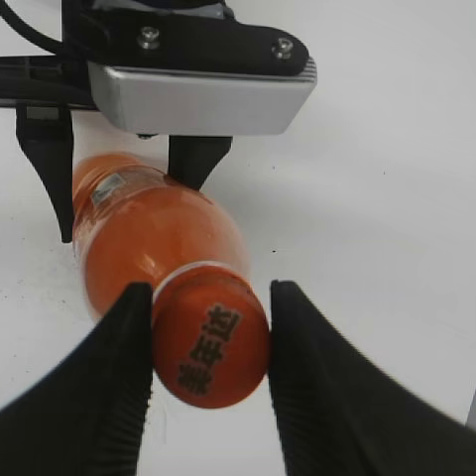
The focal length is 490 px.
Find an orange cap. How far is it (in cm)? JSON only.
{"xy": [211, 336], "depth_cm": 11.4}
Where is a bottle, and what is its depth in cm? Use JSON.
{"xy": [146, 228], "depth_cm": 15.5}
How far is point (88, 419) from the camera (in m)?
0.068
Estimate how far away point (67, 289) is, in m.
0.342
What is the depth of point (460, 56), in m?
0.414
